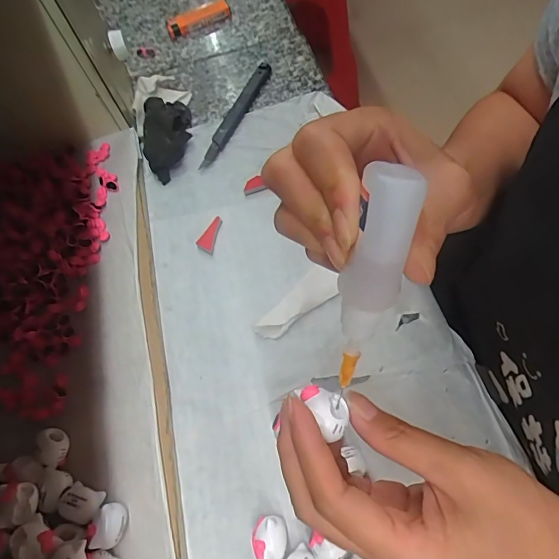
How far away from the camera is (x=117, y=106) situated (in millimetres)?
416

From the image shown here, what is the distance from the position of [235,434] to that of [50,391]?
0.470 feet

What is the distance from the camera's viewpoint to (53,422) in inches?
12.31

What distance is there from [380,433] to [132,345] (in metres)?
0.22

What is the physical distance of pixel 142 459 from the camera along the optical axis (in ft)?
0.97

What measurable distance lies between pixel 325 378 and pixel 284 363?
1.29 inches

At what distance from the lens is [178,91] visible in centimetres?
47.6

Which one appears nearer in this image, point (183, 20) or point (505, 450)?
point (505, 450)

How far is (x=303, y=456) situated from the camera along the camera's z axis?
0.17 meters

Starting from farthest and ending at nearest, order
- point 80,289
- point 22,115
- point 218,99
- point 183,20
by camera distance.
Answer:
point 183,20
point 218,99
point 22,115
point 80,289

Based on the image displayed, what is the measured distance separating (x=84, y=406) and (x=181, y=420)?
0.233 ft

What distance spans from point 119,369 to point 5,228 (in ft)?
0.56

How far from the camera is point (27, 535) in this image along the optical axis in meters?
0.25

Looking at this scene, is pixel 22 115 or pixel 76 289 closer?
pixel 76 289

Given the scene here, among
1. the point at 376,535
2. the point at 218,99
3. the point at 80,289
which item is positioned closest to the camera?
the point at 376,535

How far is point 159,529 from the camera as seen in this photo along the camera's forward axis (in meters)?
0.27

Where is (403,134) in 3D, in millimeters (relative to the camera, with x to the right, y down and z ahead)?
(49, -57, 170)

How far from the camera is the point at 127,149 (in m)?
0.43

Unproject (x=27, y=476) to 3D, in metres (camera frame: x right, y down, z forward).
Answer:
(-0.167, 0.131, 0.288)

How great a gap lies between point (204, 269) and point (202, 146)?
0.470 feet

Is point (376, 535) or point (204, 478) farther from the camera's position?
point (204, 478)

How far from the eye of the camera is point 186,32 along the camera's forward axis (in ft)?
1.74

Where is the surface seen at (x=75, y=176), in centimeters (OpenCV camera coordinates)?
(-19.0, -9.6, 40.4)
